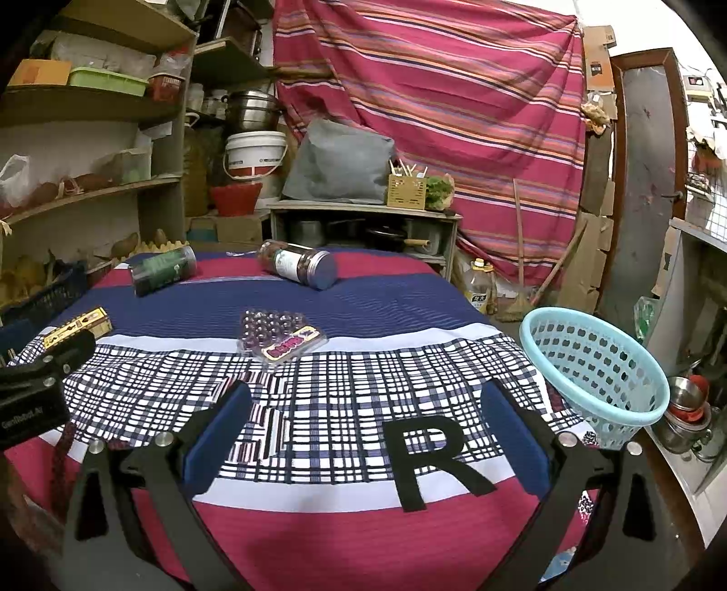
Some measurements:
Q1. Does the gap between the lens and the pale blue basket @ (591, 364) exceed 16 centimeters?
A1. Yep.

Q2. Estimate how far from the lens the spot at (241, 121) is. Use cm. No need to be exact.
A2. Approximately 101 centimeters.

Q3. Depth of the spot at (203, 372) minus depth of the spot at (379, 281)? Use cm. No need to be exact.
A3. Approximately -21 centimeters.

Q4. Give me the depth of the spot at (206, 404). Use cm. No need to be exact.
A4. Approximately 20 centimeters.

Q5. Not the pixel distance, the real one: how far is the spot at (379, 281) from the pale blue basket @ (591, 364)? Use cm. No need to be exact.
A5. Approximately 40 centimeters.

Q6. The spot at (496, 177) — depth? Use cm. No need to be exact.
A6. Approximately 135 centimeters.

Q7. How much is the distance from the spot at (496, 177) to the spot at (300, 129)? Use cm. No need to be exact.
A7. Approximately 110 centimeters.

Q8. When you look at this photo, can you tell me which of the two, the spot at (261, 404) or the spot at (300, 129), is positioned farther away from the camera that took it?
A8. The spot at (300, 129).

